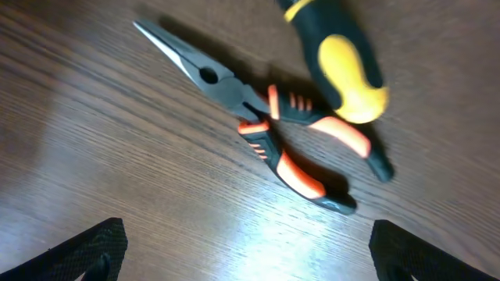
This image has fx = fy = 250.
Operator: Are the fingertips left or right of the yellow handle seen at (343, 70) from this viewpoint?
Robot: left
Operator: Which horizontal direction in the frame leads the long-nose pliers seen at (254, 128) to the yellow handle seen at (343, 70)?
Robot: right
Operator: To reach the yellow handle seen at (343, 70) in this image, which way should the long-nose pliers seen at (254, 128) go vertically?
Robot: up
